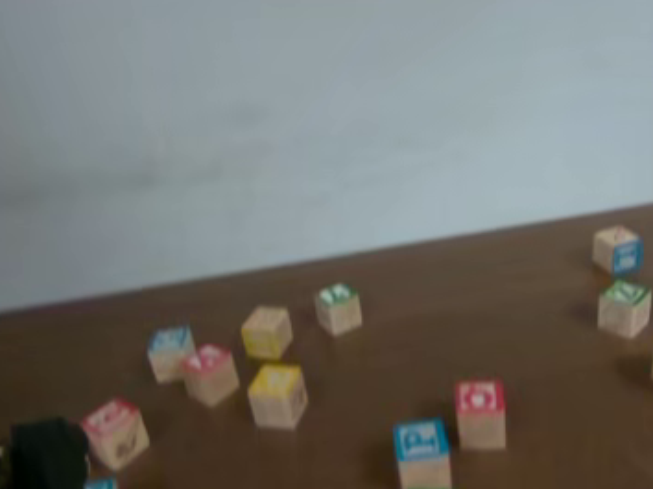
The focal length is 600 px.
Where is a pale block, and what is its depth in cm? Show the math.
Position in the image: (113, 425)
Endpoints: (98, 409), (133, 456)
Span in pixels = √((133 - 98)² + (456 - 409)²) = 59 px
Real span ≈ 4.1 cm
Distance = focal length × real span / span in pixels = 600 × 4.1 / 59 = 41.7 cm
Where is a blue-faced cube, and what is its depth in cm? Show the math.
Position in the image: (421, 438)
Endpoints: (397, 456), (449, 453)
Span in pixels = √((449 - 397)² + (456 - 453)²) = 52 px
Real span ≈ 3.0 cm
Distance = focal length × real span / span in pixels = 600 × 3.0 / 52 = 34.6 cm
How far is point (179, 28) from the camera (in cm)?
55.6
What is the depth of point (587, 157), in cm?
66.0
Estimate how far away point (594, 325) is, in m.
0.491
